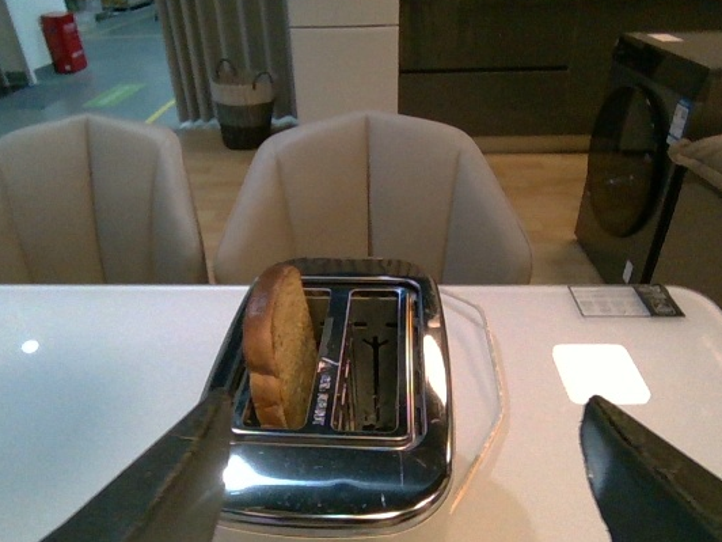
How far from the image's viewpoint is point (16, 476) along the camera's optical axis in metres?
0.508

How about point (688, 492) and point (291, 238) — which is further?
point (291, 238)

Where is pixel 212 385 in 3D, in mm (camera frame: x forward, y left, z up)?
(339, 94, -72)

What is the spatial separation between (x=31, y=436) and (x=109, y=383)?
9.4cm

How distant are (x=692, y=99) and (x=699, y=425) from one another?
1310 millimetres

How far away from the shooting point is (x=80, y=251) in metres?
0.992

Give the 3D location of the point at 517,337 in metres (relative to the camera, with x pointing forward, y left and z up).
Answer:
(0.669, -0.195, -0.083)

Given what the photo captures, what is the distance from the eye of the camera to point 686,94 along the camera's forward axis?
155.7cm

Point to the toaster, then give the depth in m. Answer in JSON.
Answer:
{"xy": [335, 480], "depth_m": 0.266}

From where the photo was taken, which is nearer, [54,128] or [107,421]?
[107,421]

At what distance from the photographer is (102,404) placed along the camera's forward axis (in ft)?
1.924

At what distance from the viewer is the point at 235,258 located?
32.71 inches

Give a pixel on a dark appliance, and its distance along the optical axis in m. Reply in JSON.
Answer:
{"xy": [660, 136], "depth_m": 1.685}

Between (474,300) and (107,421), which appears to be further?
(474,300)

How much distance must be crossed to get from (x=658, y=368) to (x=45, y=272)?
1005mm

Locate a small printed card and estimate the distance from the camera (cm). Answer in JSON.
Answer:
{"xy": [626, 302], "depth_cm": 72.7}

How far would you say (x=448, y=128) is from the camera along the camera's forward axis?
2.993 feet

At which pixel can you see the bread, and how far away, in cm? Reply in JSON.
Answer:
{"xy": [281, 345], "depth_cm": 33.2}

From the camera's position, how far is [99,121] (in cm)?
94.4

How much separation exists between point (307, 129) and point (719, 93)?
124.2cm

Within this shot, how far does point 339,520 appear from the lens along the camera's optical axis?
0.833 feet
